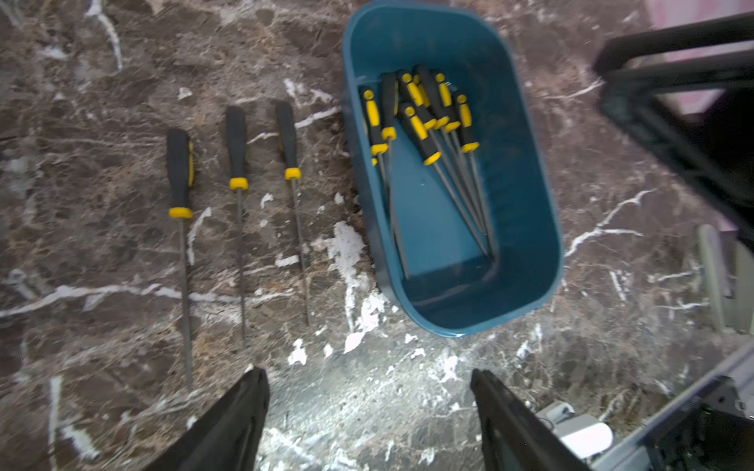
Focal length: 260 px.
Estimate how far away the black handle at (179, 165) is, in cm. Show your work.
True size ≈ 6.1 cm
Edges: (179, 129), (179, 217)
Size in pixels = 217 - 129 = 88 px
Distance = focal length * true size / size in pixels = 260 * 6.1 / 88 = 18.0 cm
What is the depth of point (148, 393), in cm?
17.7
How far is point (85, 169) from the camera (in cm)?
18.4
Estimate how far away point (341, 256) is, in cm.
23.2
